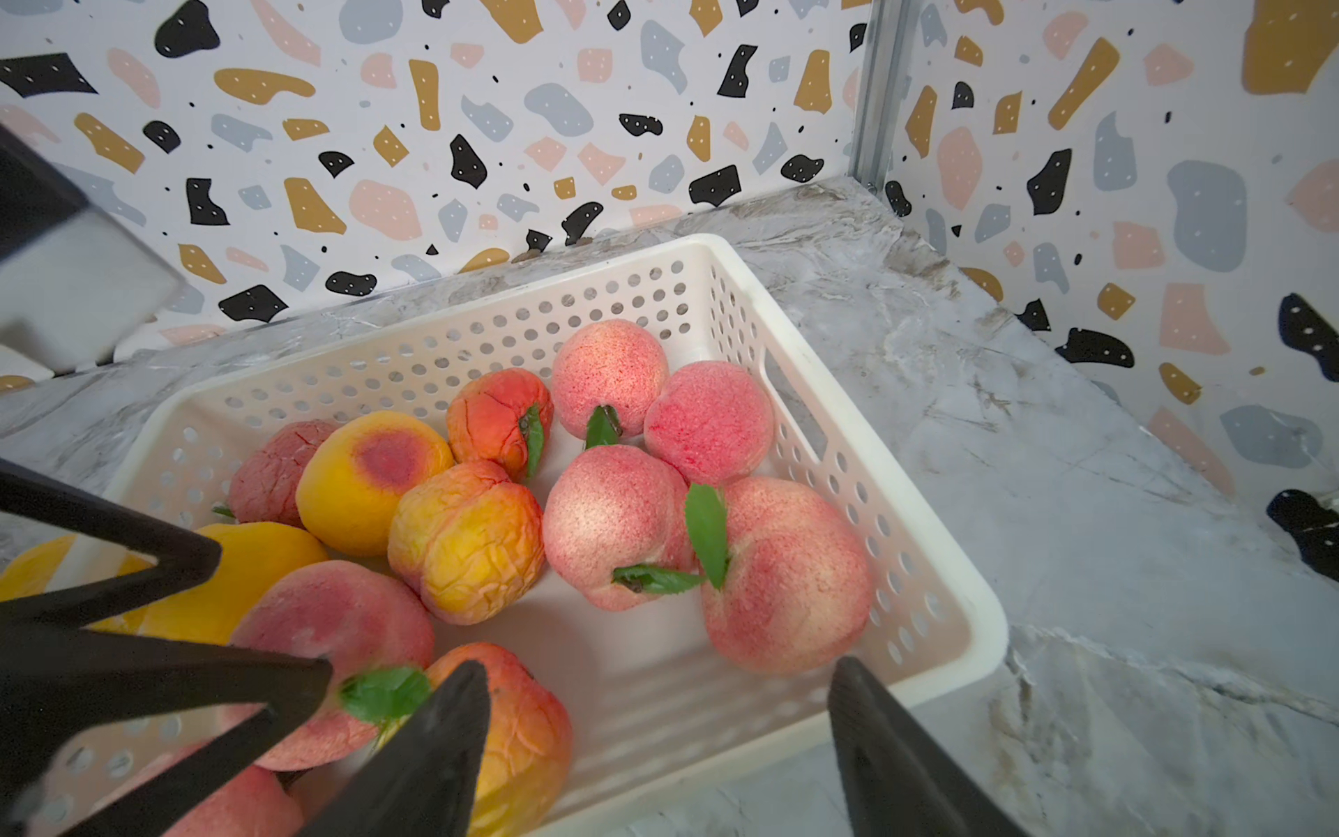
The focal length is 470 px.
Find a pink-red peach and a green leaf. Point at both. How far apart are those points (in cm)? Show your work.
Pink-red peach: pixel (708, 420), depth ≈ 22.8 cm
Green leaf: pixel (704, 507), depth ≈ 17.6 cm
Difference in the image plane ≈ 3.1 cm
Depth difference = 22.8 - 17.6 = 5.2 cm
Total distance = √(difference in the image plane² + depth difference²) = √(3.1² + 5.2²) = 6.1 cm
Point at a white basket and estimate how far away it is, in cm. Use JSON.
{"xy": [681, 722], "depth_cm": 20.8}
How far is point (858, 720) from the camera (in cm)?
8.3
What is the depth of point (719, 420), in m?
0.23
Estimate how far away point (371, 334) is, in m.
0.28
